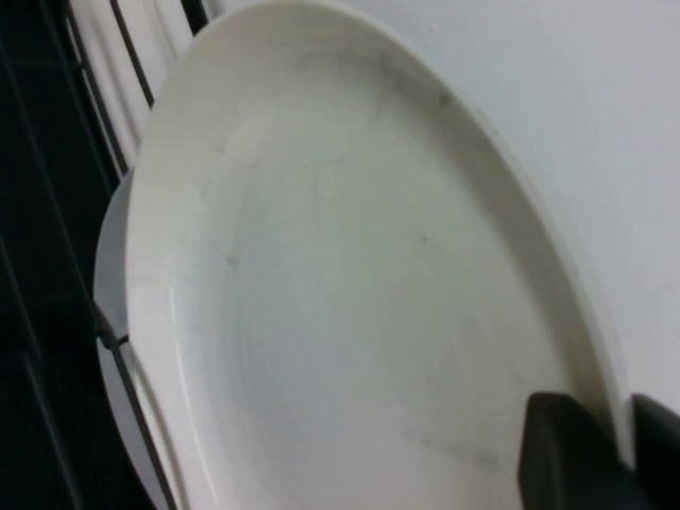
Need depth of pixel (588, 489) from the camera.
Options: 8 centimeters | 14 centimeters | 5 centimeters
8 centimeters
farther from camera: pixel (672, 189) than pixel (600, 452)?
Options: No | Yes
Yes
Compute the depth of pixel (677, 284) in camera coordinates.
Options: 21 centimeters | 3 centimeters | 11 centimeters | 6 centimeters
21 centimeters
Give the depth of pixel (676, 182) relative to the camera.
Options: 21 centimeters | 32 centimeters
21 centimeters
